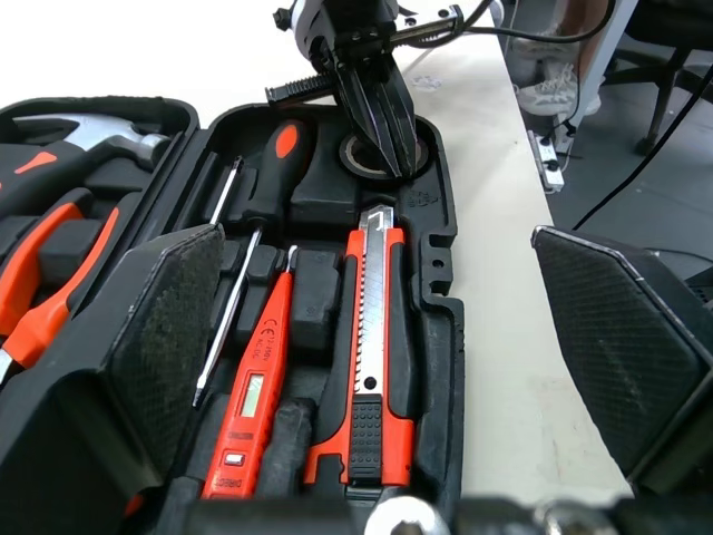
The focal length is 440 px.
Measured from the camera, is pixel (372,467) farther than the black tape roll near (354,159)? no
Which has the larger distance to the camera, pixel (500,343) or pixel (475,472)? pixel (500,343)
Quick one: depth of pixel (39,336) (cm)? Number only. 17.6
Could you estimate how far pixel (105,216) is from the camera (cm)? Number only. 23.3
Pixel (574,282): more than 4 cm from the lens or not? yes
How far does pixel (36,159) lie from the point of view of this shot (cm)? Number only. 24.2
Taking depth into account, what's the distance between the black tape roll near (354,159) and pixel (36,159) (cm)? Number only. 17.7
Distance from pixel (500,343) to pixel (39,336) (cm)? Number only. 19.9
